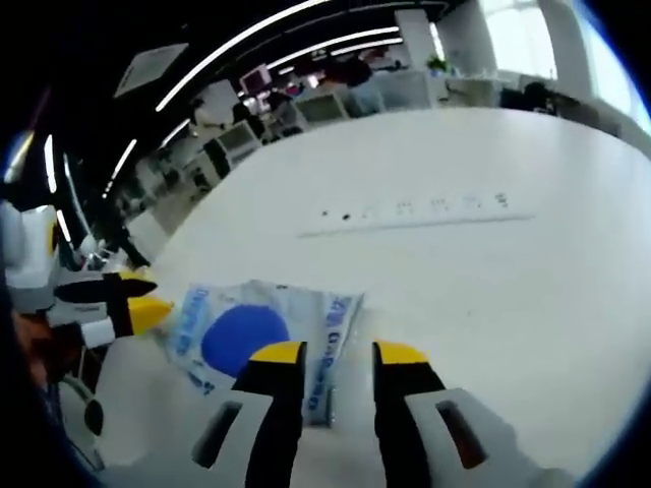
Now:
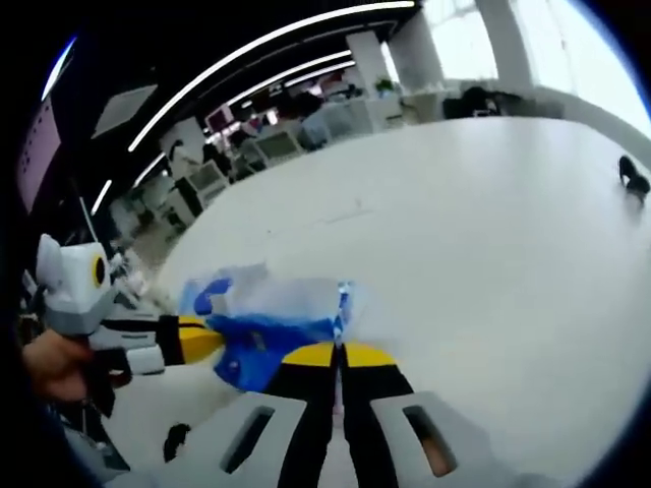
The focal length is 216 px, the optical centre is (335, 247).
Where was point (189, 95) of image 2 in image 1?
[223, 57]
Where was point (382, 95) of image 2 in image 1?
[436, 73]
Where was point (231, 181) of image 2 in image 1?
[264, 143]
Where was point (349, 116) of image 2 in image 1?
[404, 87]
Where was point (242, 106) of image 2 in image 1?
[279, 73]
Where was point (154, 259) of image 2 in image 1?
[171, 222]
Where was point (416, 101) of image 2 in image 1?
[467, 86]
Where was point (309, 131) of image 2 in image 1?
[358, 97]
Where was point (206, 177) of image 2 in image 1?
[237, 139]
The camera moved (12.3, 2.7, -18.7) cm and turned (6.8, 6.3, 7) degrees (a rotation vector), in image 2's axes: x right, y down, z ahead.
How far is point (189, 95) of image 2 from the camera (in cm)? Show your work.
Match in image 1: (223, 57)
Lens distortion: too large to triangulate
Depth ≈ 324.5 cm
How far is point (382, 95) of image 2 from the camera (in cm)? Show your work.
Match in image 1: (436, 73)
Lens distortion: too large to triangulate
Depth ≈ 260.3 cm
